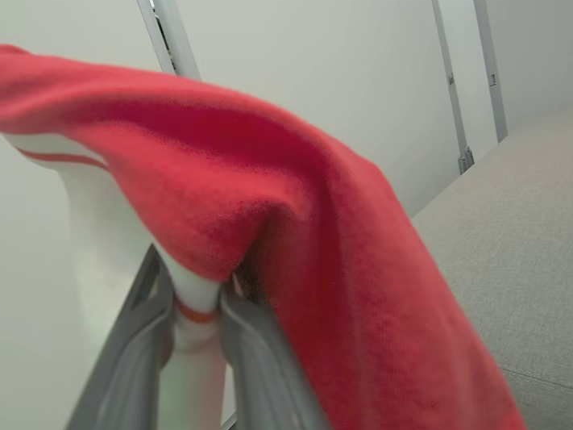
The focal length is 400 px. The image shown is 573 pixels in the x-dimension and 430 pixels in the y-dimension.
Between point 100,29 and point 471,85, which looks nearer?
point 100,29

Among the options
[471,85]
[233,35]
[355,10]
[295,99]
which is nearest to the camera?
[233,35]

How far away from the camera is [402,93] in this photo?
1.269 metres

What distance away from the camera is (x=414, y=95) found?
1319 mm

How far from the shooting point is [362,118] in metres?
1.119

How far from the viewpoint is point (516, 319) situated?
1.534 feet

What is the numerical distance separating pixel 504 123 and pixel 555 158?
0.554m

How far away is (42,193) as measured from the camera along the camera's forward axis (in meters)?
0.525

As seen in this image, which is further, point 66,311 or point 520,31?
point 520,31

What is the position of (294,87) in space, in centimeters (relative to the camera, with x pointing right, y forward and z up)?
(1.6, 92.2, 29.1)

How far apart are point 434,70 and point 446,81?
93 millimetres

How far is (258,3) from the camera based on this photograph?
827mm

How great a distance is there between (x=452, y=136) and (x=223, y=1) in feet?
3.388

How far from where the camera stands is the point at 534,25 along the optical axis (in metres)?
1.149

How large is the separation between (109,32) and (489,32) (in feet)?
3.542

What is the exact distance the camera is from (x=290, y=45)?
0.904 m

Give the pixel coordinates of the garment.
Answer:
[335, 281]

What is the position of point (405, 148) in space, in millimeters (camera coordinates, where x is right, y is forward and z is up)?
(353, 1291, 204)
